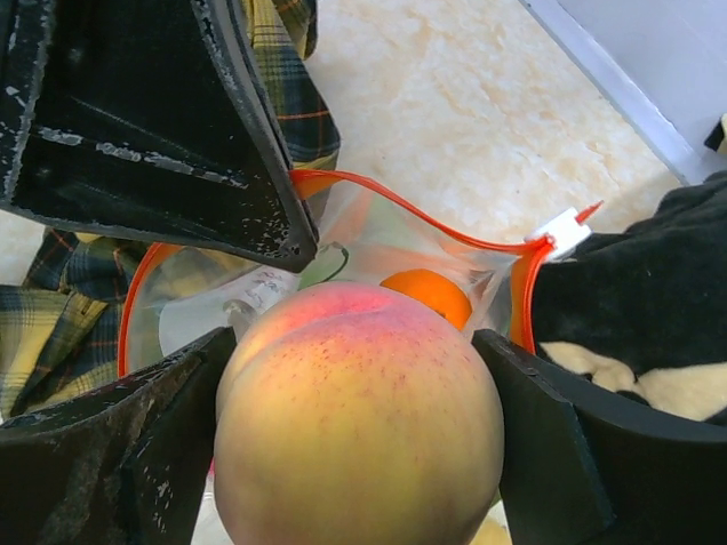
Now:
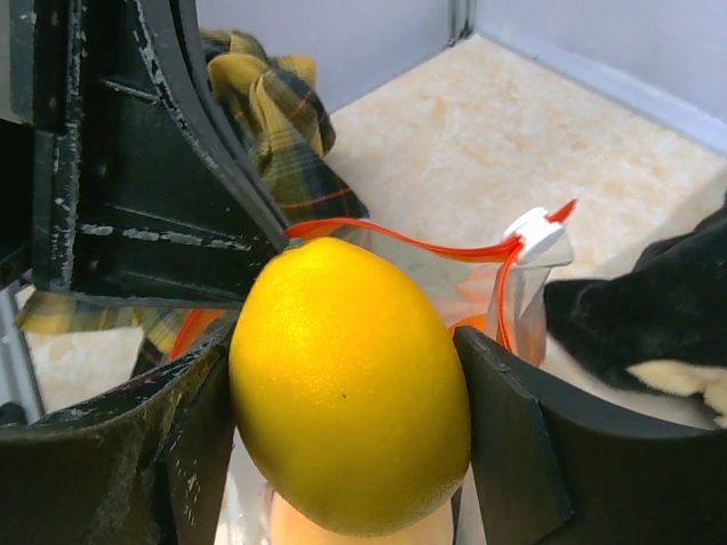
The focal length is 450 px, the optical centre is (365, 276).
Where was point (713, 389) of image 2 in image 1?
[603, 373]
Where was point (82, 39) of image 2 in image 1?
out of view
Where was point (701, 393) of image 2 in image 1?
[591, 374]
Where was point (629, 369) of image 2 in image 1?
[541, 344]
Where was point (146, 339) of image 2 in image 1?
hidden
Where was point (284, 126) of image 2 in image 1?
[273, 20]
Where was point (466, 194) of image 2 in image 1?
[431, 137]
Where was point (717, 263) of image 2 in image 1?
[646, 273]
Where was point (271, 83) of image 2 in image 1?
out of view
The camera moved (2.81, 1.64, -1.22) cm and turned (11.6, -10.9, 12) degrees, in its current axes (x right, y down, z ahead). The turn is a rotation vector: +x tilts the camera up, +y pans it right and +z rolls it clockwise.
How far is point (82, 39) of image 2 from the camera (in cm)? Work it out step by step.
Same point in image 1: out of view, so can't triangulate
Depth ~ 10.0 cm
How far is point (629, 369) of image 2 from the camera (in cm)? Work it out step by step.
Same point in image 1: (541, 344)
Lens distortion: small
Without the rotation = (541, 344) rotated by (-11.6, 10.9, -12) degrees = (683, 399)
Parallax in x = 683 - 629 = 54 px
Pixels from centre = 683 - 365 = 318 px
Depth = (focal length * move right - pixels from centre * move ahead) / parallax = (450 * 2.81 - 318 * (-1.22)) / 54 = (1264.5 - (-387.96)) / 54 = 1652.46 / 54 = 30.6 cm
